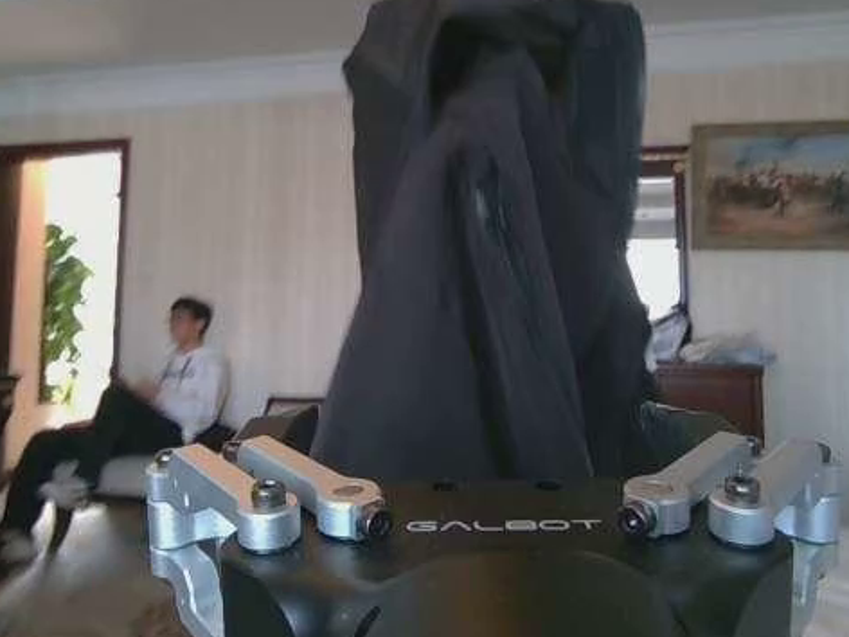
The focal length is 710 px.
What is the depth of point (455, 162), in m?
0.28
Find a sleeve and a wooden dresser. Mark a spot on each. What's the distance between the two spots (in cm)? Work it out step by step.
Sleeve: at (195, 400), depth ≈ 374.8 cm
Wooden dresser: at (731, 391), depth ≈ 288.5 cm
Difference across the image ≈ 250.1 cm
Depth difference = 374.8 − 288.5 = 86.3 cm
Straight-line distance = √(difference across the image² + depth difference²) = √(250.1² + 86.3²) = 264.6 cm
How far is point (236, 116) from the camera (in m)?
4.03
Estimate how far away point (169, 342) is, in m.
3.98
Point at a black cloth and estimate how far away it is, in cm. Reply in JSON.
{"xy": [490, 362], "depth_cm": 27.5}
